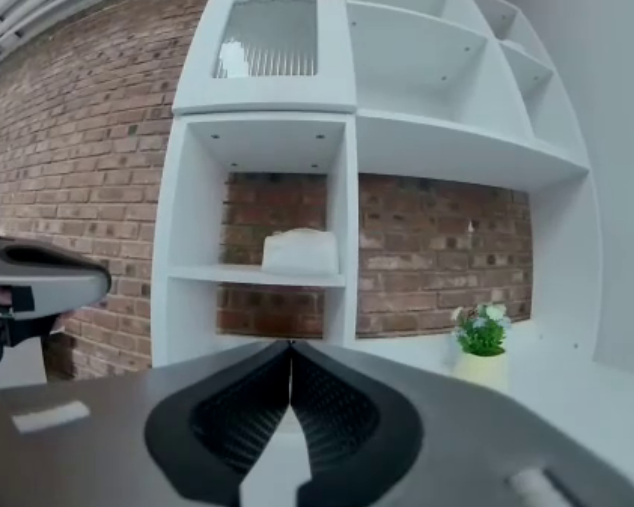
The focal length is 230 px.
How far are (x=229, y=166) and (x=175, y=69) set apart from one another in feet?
1.829

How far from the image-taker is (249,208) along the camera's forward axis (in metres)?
0.600

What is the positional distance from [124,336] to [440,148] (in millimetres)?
981

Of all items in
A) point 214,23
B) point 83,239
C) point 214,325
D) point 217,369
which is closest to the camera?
point 217,369

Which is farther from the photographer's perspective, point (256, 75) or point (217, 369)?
point (256, 75)

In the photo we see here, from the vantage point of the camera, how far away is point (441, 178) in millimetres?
571

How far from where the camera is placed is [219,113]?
0.962 feet

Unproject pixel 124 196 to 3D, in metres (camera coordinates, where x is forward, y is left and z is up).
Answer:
(0.558, 0.606, 0.170)

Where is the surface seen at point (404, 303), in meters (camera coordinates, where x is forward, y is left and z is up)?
(0.644, -0.252, -0.145)

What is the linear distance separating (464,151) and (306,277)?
1.366 ft

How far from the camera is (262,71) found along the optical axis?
29.2 centimetres

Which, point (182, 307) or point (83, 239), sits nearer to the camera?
point (182, 307)

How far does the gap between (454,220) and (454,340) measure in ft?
1.170

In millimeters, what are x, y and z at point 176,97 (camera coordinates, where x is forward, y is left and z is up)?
(276, 224, 252)

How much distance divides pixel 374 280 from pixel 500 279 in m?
0.474

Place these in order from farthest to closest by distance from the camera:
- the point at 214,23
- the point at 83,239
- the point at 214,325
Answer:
the point at 83,239 > the point at 214,325 > the point at 214,23

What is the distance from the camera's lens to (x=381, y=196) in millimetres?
640

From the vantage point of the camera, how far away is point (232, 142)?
0.362 meters

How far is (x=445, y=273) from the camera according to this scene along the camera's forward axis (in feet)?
2.161

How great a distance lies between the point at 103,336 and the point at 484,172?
1222mm

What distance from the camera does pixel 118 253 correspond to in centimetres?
55.5

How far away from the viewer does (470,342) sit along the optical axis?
0.444 meters

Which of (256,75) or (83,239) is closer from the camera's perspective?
(256,75)
